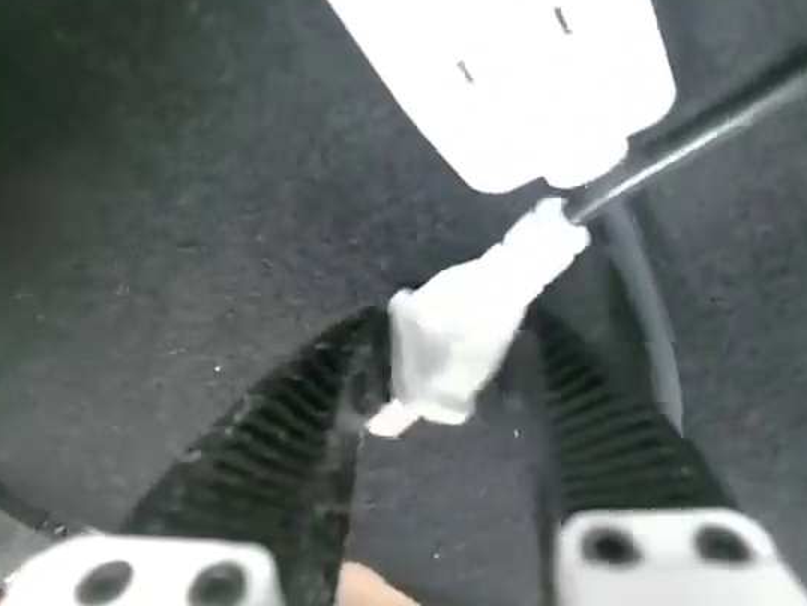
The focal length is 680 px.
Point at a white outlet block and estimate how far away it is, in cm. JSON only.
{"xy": [480, 21], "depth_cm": 9.2}
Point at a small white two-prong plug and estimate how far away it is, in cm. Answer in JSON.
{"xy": [434, 353], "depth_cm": 12.0}
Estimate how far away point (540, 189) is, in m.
0.110
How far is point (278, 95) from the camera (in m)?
0.104
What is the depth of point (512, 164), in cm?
10.4
